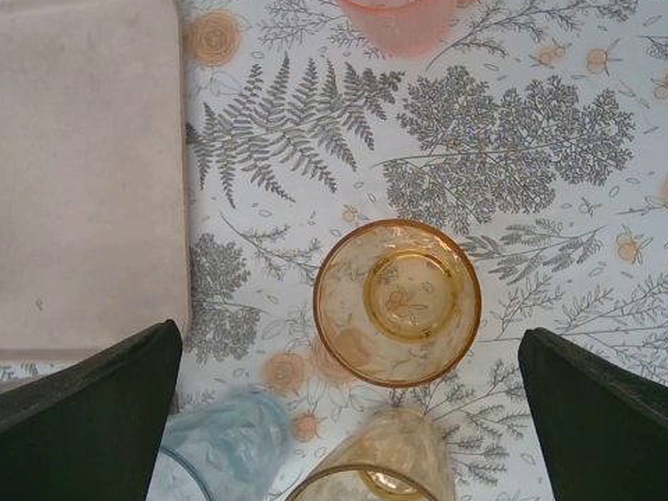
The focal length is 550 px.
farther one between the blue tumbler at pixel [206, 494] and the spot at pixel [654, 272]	spot at pixel [654, 272]
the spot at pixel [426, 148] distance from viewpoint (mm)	355
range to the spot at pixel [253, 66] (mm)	384
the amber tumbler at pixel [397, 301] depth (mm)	356
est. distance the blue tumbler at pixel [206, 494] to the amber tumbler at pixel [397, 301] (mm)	170
